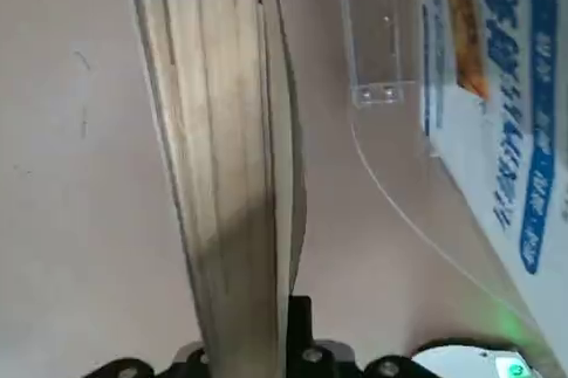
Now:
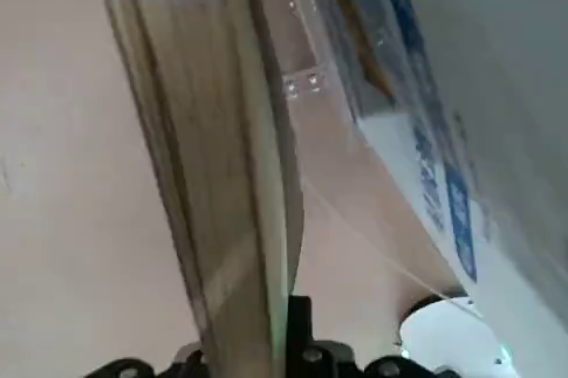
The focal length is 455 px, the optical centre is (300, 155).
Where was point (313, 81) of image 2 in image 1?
[389, 93]
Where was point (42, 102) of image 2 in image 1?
[138, 61]
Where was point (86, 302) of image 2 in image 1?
[115, 261]
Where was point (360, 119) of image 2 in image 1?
[436, 128]
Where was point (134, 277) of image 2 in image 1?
[167, 248]
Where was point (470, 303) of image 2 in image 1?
[483, 354]
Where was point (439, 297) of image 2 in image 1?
[448, 343]
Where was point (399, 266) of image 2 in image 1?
[422, 298]
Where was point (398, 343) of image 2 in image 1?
out of view
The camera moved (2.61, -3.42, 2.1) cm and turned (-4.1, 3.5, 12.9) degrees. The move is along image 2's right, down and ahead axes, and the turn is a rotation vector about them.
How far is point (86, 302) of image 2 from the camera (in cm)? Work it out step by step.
Match in image 1: (115, 261)
Lens distortion: small
Without the rotation = (115, 261) rotated by (4.1, -3.5, -12.9) degrees = (111, 271)
Disparity in y = 271 - 302 = -31 px
Pixels from centre = 271 - 155 = 116 px
Depth = (focal length · move down - pixels from centre · move ahead) / disparity = (455 · (-3.42) - 116 · 2.1) / (-31) = (-1556.1 - 243.6) / (-31) = -1799.7 / (-31) = 58.1 cm
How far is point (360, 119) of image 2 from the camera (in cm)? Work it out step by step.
Match in image 1: (436, 128)
Lens distortion: small
Without the rotation = (436, 128) rotated by (4.1, -3.5, -12.9) degrees = (395, 70)
Disparity in y = 70 - 119 = -49 px
Pixels from centre = 70 - 155 = -85 px
Depth = (focal length · move down - pixels from centre · move ahead) / disparity = (455 · (-3.42) - (-85) · 2.1) / (-49) = (-1556.1 - (-178.5)) / (-49) = -1377.6 / (-49) = 28.1 cm
